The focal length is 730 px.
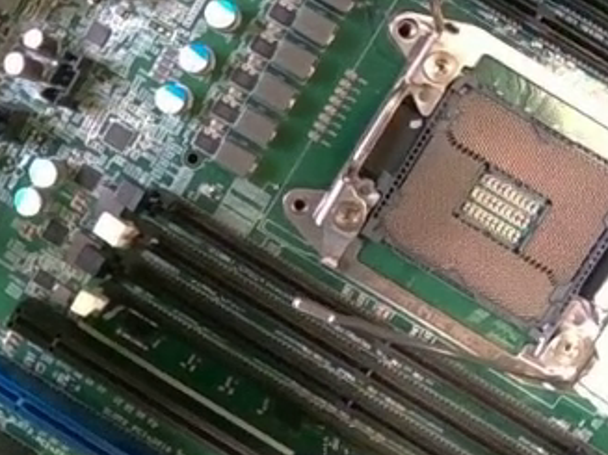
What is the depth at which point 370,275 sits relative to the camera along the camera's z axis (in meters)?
0.206

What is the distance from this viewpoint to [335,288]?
208mm

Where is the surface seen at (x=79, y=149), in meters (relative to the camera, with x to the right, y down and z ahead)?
(-0.064, -0.022, 0.205)

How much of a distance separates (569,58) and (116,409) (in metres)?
0.162

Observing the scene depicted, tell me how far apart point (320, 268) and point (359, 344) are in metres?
0.024

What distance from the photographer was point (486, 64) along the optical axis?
199mm

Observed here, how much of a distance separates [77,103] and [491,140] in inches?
4.56

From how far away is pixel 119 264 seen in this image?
0.196m

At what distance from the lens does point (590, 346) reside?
0.665 ft

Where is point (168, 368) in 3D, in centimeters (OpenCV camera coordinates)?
(-3.4, 3.5, 18.1)

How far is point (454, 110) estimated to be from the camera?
199mm

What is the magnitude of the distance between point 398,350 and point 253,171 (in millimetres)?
64

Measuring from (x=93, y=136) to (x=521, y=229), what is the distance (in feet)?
0.401

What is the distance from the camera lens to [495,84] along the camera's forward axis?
0.655ft

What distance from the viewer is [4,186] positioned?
0.680 ft

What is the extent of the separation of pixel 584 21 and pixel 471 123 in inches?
1.59

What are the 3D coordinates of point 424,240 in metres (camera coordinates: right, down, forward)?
(0.033, 0.003, 0.204)

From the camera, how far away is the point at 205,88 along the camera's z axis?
202 millimetres
